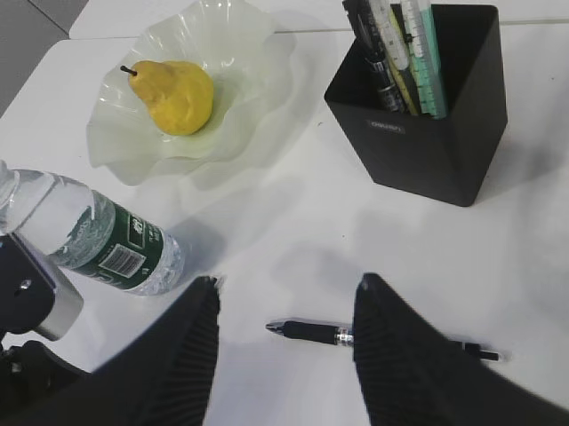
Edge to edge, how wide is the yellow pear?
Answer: ~7 cm
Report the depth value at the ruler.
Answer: ~25 cm
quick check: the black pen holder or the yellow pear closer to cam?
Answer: The black pen holder
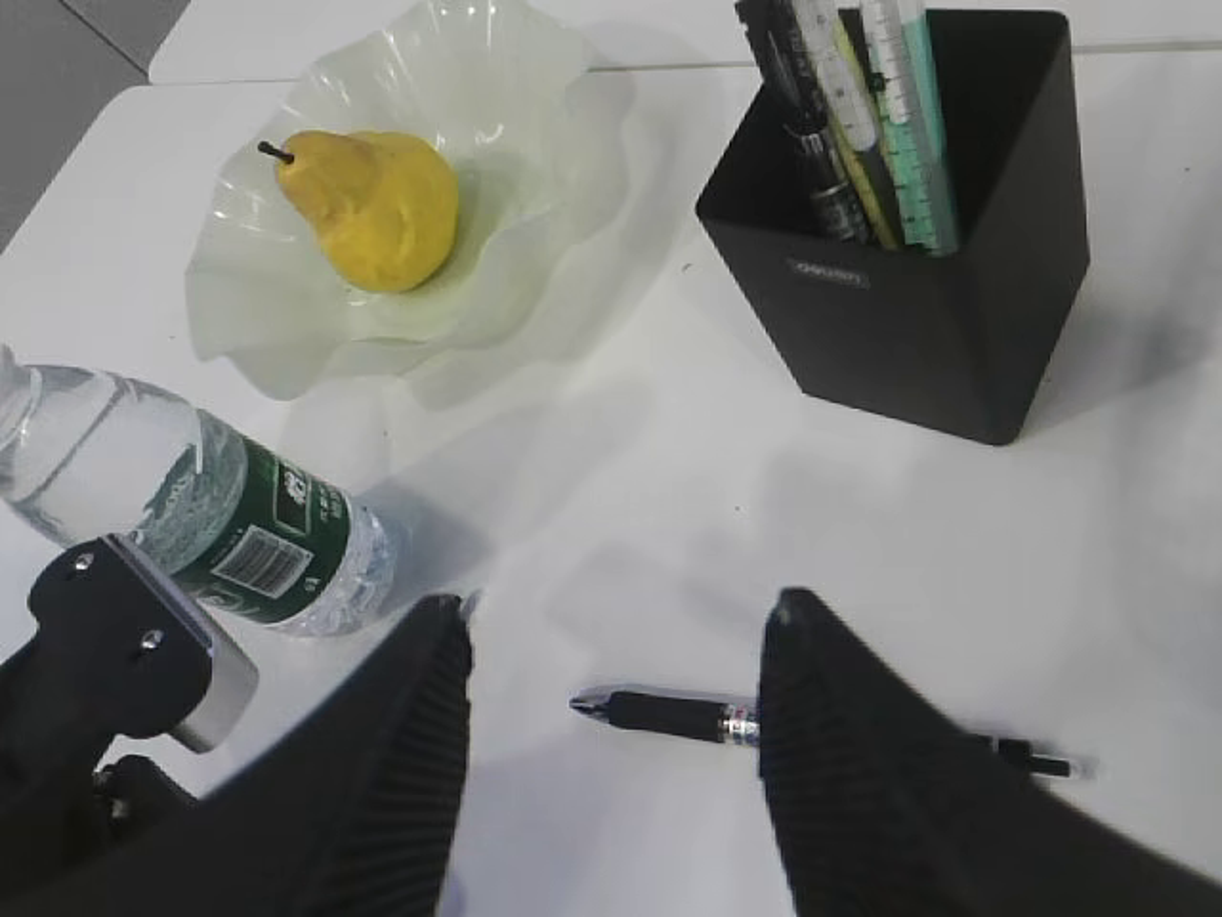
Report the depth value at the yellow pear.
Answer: ~41 cm
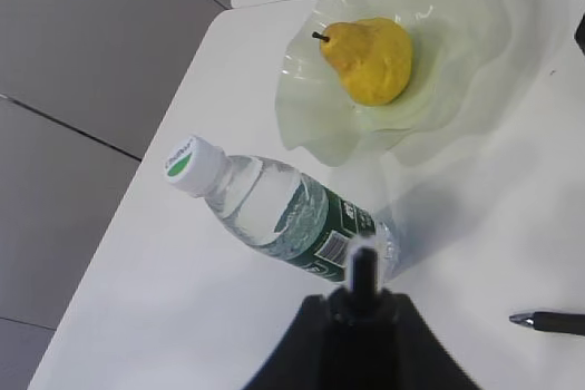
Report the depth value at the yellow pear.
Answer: ~44 cm
